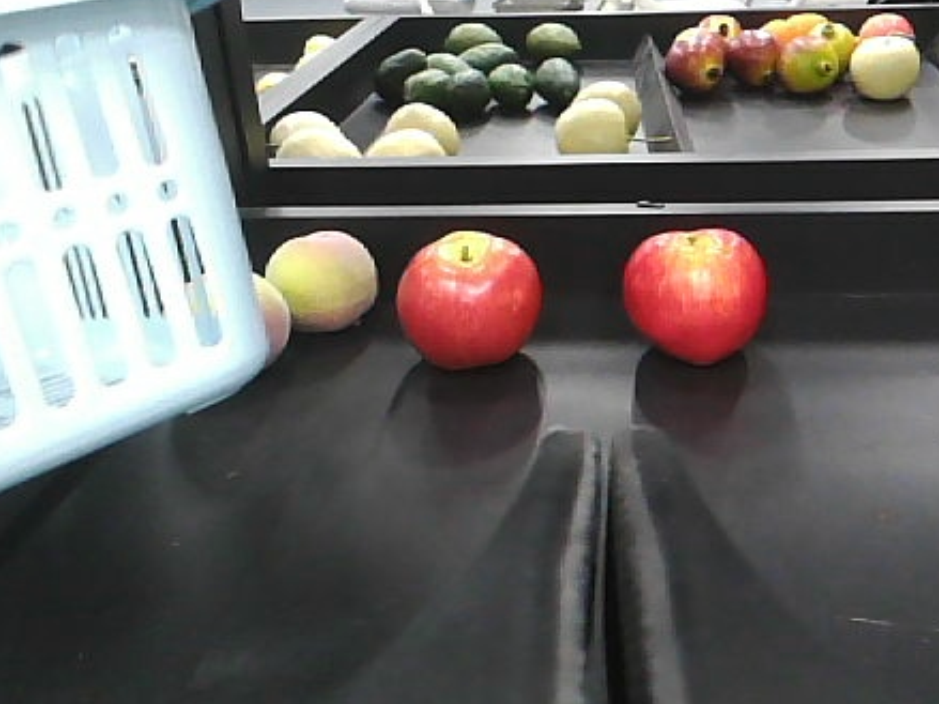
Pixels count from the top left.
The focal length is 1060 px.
Is the basket seen at (125, 242) further left than the gripper is?
Answer: yes
How far must I push the gripper forward so the fingertips line up with the basket seen at (125, 242)?
Answer: 26.8 centimetres
